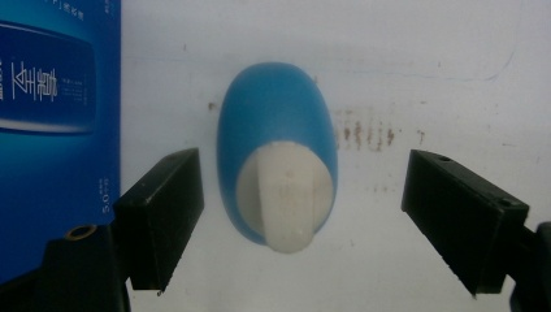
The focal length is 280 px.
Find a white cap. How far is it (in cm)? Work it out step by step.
Location: (283, 181)
Endpoints: (249, 157), (317, 225)
Span in pixels = sqrt((317 - 249)^2 + (225 - 157)^2) = 96 px
True span ≈ 3.2 cm
Depth = focal length * true span / span in pixels = 280 * 3.2 / 96 = 9.3 cm
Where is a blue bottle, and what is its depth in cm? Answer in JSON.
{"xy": [276, 138], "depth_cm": 10.1}
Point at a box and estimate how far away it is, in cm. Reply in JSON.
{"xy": [60, 35], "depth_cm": 17.5}
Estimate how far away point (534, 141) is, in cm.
29.8
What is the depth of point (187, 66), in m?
0.262
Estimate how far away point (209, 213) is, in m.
0.287
